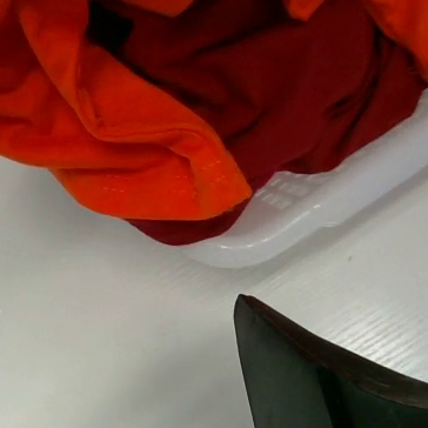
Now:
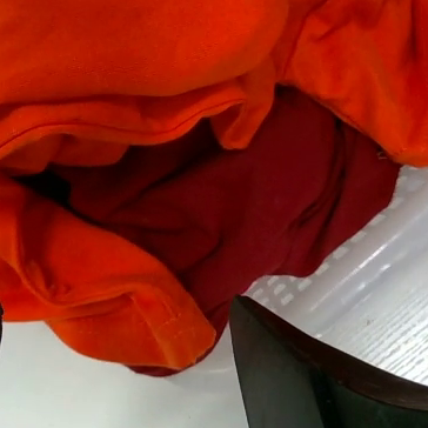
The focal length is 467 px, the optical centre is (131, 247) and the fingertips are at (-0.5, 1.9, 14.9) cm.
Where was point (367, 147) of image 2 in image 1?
[401, 59]
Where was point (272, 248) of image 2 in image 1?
[308, 128]
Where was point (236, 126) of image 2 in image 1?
out of view
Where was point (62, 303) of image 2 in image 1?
[108, 137]
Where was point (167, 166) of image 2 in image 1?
[226, 30]
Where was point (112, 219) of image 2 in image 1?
[162, 75]
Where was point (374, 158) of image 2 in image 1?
[405, 71]
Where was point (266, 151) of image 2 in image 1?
[321, 31]
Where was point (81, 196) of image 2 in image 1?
[139, 41]
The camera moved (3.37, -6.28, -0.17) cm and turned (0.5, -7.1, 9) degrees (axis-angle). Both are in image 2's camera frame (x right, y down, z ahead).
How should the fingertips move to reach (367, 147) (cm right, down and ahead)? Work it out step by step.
Match in image 1: (401, 59)
Lens distortion: small
Corrected for the turn = (401, 59) rotated by (-0.5, 7.1, -9) degrees = (447, 1)
Parallax in y = 1 - 147 = -146 px
Pixels from centre = 1 - 247 = -246 px
Depth = (focal length * move down - pixels from centre * move ahead) / parallax = (467 * (-6.28) - (-246) * (-0.17)) / (-146) = (-2932.76 - 41.82) / (-146) = -2974.58 / (-146) = 20.4 cm
Right of the camera: about 10.5 cm
Down from the camera: about -4.4 cm
From the fingertips = (right, down, depth) - fingertips = (10.5, -4.4, 20.4) - (-0.5, 1.9, 14.9) = (11.0, -6.3, 5.5) cm
Would the fingertips close on that exact spot? no
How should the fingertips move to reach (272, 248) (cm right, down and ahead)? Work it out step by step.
Match in image 1: (308, 128)
Lens distortion: small
Corrected for the turn = (308, 128) rotated by (-0.5, 7.1, -9) degrees = (355, 94)
Parallax in y = 94 - 248 = -154 px
Pixels from centre = 94 - 247 = -153 px
Depth = (focal length * move down - pixels from centre * move ahead) / parallax = (467 * (-6.28) - (-153) * (-0.17)) / (-154) = (-2932.76 - 26.01) / (-154) = -2958.77 / (-154) = 19.2 cm
Right of the camera = (x - centre x) * depth / focal length = (272 - 131) * 19.2 / 467 = 5.8 cm
Down from the camera = (y - centre y) * depth / focal length = (248 - 247) * 19.2 / 467 = 0.0 cm
From the fingertips = (right, down, depth) - fingertips = (5.8, 0.0, 19.2) - (-0.5, 1.9, 14.9) = (6.3, -1.9, 4.3) cm
Would the fingertips close on that exact spot? no
